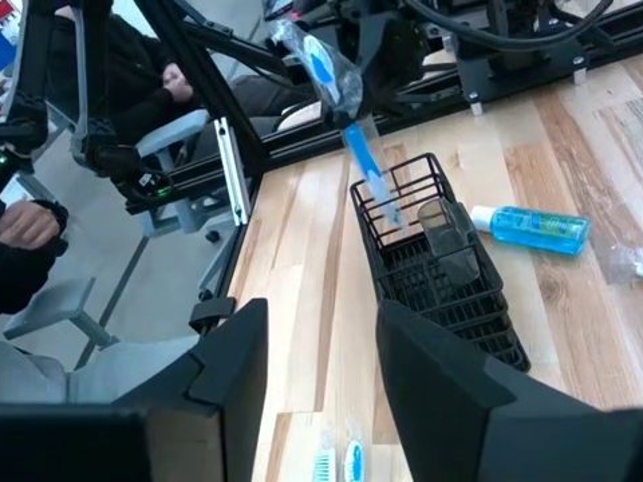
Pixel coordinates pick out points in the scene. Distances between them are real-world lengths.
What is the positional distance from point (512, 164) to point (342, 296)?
0.222 meters

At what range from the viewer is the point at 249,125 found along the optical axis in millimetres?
619

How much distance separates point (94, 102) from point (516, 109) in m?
0.603

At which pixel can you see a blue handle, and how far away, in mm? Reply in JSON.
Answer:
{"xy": [371, 165], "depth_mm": 324}

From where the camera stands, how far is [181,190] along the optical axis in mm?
723

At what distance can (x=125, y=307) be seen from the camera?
2.064 m

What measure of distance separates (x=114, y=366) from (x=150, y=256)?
156.4 centimetres

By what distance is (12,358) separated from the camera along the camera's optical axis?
0.735 m

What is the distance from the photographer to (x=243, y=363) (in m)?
0.071

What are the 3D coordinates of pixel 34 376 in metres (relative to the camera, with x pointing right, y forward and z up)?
(-0.531, 0.749, -0.252)

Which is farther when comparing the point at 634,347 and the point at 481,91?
the point at 481,91

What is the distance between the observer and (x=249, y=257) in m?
0.539

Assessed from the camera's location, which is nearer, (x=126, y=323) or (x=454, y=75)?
(x=454, y=75)

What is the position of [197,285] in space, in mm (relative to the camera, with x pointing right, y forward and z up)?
(-562, 1913, -202)

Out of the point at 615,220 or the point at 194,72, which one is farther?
the point at 194,72

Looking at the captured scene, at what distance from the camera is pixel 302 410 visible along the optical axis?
36.8cm

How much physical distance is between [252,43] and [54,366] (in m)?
0.721

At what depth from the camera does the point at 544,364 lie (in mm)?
318
